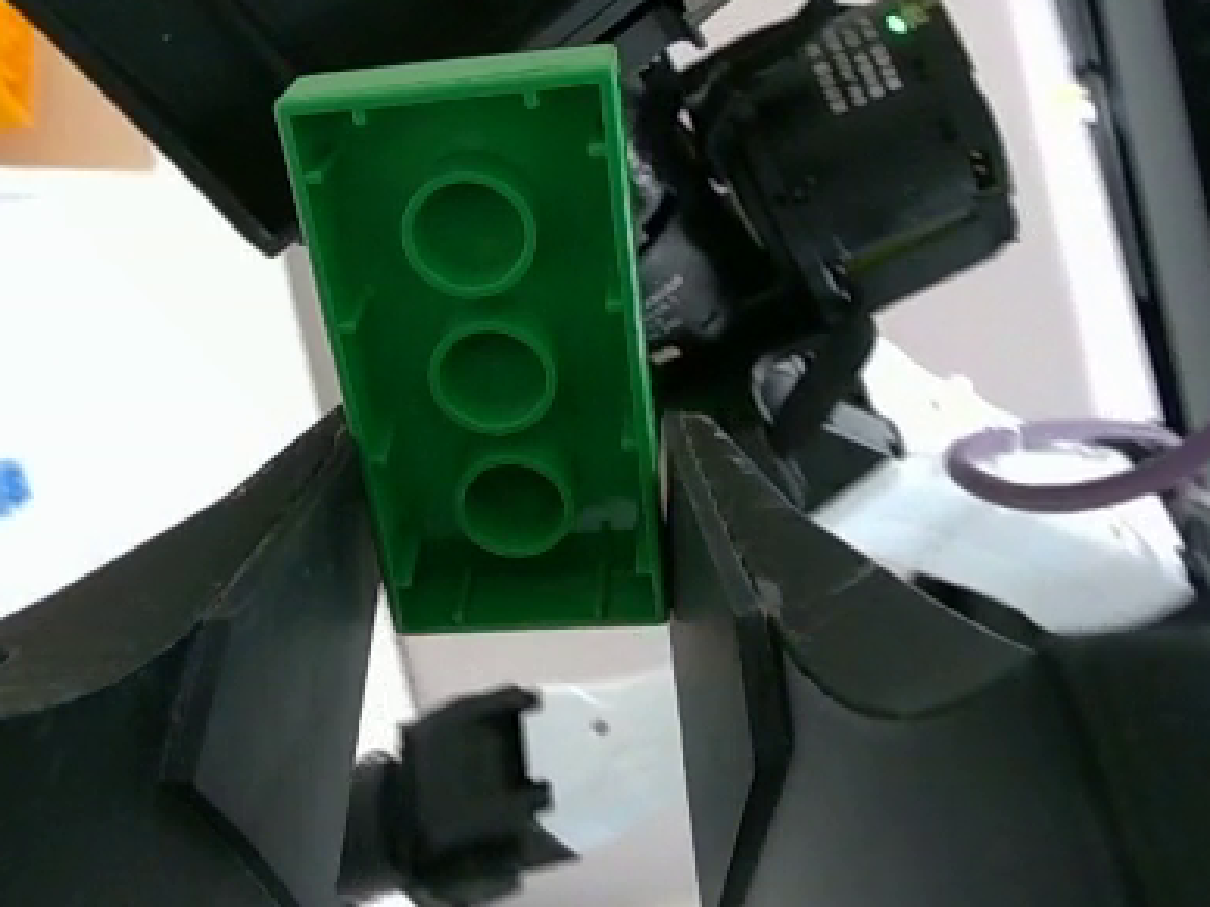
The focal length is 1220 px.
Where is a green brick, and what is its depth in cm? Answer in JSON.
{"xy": [453, 182], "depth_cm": 11.5}
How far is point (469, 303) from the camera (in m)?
0.124
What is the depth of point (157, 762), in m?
0.065
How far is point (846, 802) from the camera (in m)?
0.050
